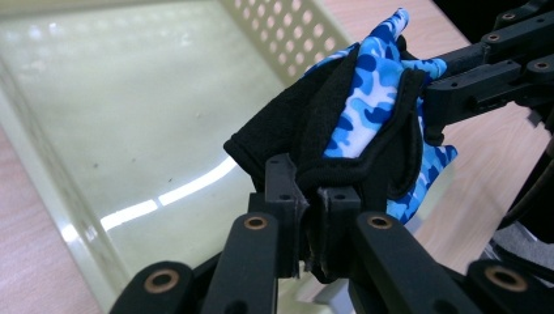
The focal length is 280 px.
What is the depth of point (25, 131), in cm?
10.3
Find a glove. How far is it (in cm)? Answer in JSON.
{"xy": [342, 121], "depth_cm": 9.3}
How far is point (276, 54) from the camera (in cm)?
27.2
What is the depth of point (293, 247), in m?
0.08
